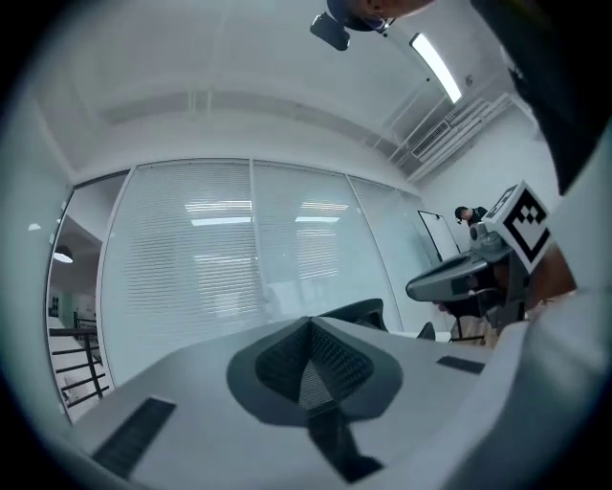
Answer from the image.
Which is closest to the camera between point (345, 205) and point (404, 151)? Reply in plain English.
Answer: Point (345, 205), by the look of it.
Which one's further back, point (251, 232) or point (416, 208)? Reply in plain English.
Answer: That's point (416, 208).
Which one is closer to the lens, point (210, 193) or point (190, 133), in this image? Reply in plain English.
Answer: Pretty sure it's point (210, 193).
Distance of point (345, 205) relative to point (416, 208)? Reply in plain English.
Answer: My estimate is 1.766 meters.
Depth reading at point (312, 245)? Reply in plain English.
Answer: 1.091 meters, roughly.
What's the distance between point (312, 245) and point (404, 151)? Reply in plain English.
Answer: About 3.164 meters, straight-line.
